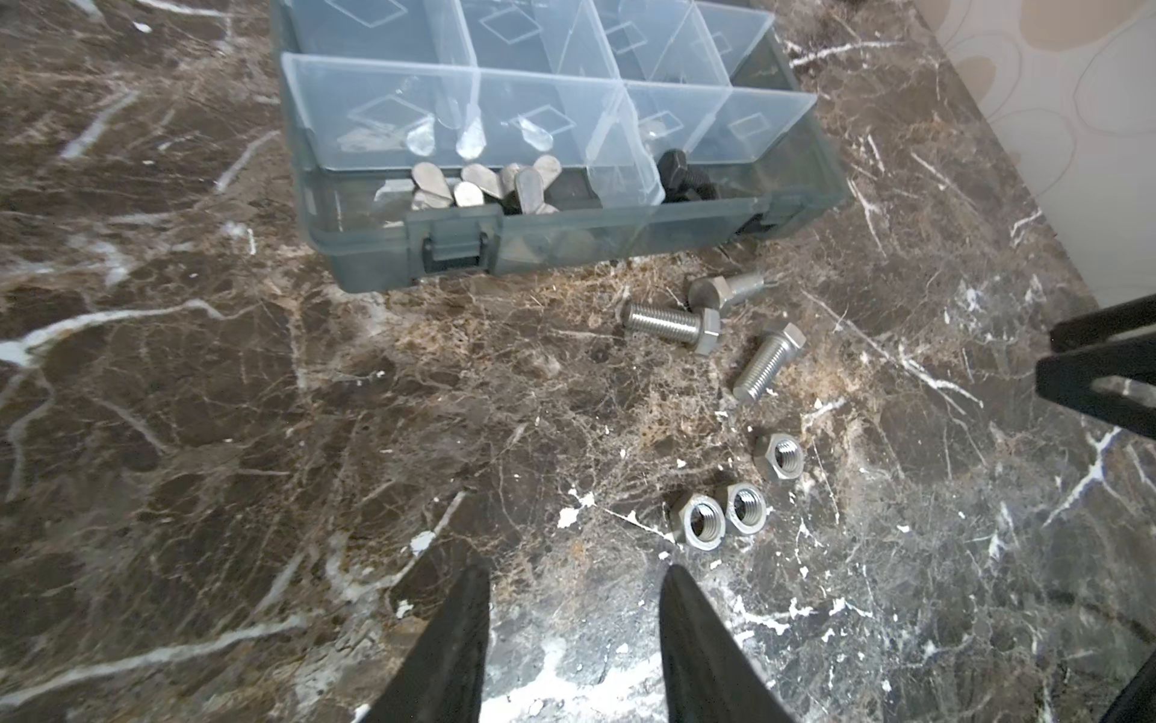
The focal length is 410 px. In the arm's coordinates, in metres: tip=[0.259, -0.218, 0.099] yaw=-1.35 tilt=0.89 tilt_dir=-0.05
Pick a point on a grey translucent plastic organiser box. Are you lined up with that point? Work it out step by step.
Grey translucent plastic organiser box: pixel (604, 84)
Going straight down, the gripper lands at: (508, 563)
Gap right in the image ≈ 0.025 m
Gap up in the image ≈ 0.201 m
Image right, in the arm's axes = (cos(yaw), sin(yaw)) = (cos(-1.35), sin(-1.35)) = (0.219, -0.976)
Image up, in the arm's axes = (-sin(yaw), cos(yaw)) = (0.976, 0.219)
Move = gap right · image right + gap up · image up = 0.025 · (0.219, -0.976) + 0.201 · (0.976, 0.219) = (0.202, 0.020) m
Goal = tip + move = (0.259, -0.218) + (0.202, 0.020) = (0.461, -0.198) m
Length of the move = √(0.202² + 0.020²) = 0.203 m
Lined up (within 0.02 m)? 0.203 ≥ 0.02, so no
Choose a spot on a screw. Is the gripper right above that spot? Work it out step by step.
Screw: pixel (784, 340)
Going straight down, the gripper lands at: (508, 563)
Gap right in the image ≈ 0.154 m
Gap up in the image ≈ 0.109 m
Image right, in the arm's axes = (cos(yaw), sin(yaw)) = (cos(-1.35), sin(-1.35)) = (0.219, -0.976)
Image up, in the arm's axes = (-sin(yaw), cos(yaw)) = (0.976, 0.219)
Move = gap right · image right + gap up · image up = 0.154 · (0.219, -0.976) + 0.109 · (0.976, 0.219) = (0.140, -0.126) m
Goal = tip + move = (0.259, -0.218) + (0.140, -0.126) = (0.399, -0.344) m
Length of the move = √(0.140² + (-0.126)²) = 0.188 m
Lined up (within 0.02 m)? 0.188 ≥ 0.02, so no
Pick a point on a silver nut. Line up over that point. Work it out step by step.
Silver nut: pixel (780, 455)
Going straight down, the gripper lands at: (508, 563)
Gap right in the image ≈ 0.156 m
Gap up in the image ≈ 0.049 m
Image right, in the arm's axes = (cos(yaw), sin(yaw)) = (cos(-1.35), sin(-1.35)) = (0.219, -0.976)
Image up, in the arm's axes = (-sin(yaw), cos(yaw)) = (0.976, 0.219)
Move = gap right · image right + gap up · image up = 0.156 · (0.219, -0.976) + 0.049 · (0.976, 0.219) = (0.082, -0.142) m
Goal = tip + move = (0.259, -0.218) + (0.082, -0.142) = (0.341, -0.360) m
Length of the move = √(0.082² + (-0.142)²) = 0.164 m
Lined up before moving (within 0.02 m)? 0.164 ≥ 0.02, so no
